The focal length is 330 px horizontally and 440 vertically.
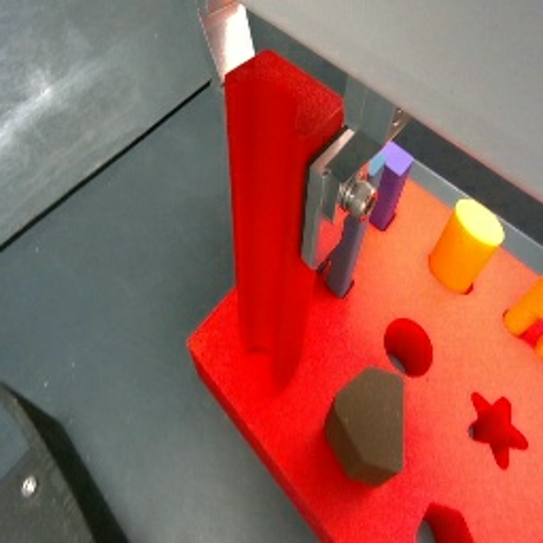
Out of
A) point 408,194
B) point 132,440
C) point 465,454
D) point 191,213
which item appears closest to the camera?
point 465,454

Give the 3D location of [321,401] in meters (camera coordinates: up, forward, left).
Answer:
(-0.067, 0.228, -0.039)

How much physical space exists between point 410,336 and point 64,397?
0.954 ft

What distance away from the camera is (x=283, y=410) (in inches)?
8.88

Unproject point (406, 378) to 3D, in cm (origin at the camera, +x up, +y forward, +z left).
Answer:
(-5.7, 23.4, -10.0)

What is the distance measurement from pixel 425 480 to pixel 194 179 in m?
0.31

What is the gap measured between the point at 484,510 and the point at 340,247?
0.492 ft

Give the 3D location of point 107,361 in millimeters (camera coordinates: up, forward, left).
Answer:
(-60, 293, 141)

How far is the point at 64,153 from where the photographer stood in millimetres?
368

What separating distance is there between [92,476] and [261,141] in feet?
0.78

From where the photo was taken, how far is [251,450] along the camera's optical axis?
0.26 meters

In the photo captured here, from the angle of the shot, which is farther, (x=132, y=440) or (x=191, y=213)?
(x=191, y=213)

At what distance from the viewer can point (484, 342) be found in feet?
0.81

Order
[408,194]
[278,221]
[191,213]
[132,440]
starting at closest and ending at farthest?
[278,221] < [132,440] < [408,194] < [191,213]

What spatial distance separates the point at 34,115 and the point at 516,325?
0.47 m

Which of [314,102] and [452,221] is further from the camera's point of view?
[452,221]

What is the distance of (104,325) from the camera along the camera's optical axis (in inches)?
12.13

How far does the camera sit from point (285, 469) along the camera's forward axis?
0.21 meters

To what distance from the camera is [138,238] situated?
0.35 meters

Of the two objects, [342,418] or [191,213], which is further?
[191,213]

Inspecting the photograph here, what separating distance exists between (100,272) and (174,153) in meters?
0.14

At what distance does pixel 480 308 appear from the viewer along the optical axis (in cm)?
25.8

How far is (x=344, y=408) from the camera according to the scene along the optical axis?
0.579 ft
